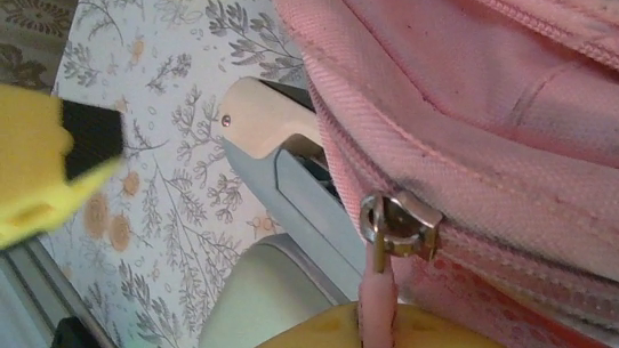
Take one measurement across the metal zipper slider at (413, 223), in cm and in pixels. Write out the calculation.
Real size ~ 1.6 cm
Endpoints: (363, 236), (442, 217)
Size in pixels = sqrt((442 - 363)**2 + (236 - 217)**2) = 81 px
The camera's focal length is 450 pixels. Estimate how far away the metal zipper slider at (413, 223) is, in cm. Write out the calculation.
Distance from the camera = focal length * real size / size in pixels = 450 * 1.6 / 81 = 8.9 cm
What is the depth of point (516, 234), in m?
0.083
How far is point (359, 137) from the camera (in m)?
0.102
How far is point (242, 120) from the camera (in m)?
0.215
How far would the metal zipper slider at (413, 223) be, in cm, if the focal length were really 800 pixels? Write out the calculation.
Distance from the camera = focal length * real size / size in pixels = 800 * 1.6 / 81 = 15.8 cm
